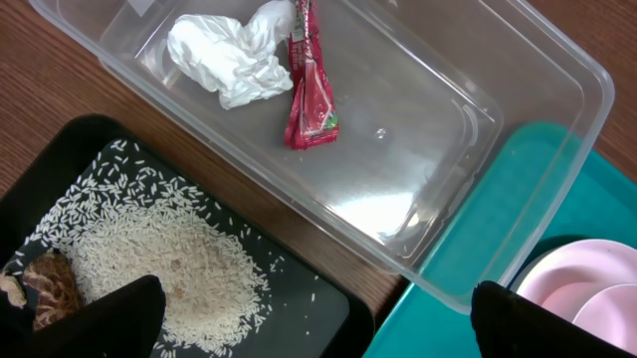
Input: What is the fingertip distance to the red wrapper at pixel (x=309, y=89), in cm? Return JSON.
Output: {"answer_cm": 18.5}
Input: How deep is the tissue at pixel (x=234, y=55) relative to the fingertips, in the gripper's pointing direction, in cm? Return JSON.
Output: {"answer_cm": 16.6}
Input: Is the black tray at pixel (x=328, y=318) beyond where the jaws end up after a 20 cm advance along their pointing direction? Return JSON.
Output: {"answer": false}
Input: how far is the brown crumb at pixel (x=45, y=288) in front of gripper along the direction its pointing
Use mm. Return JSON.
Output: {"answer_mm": 98}
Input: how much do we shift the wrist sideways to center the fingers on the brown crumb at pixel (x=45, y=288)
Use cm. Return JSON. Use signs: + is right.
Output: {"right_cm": -19.4}
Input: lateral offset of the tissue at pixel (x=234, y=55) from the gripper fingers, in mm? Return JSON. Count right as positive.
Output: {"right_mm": -58}
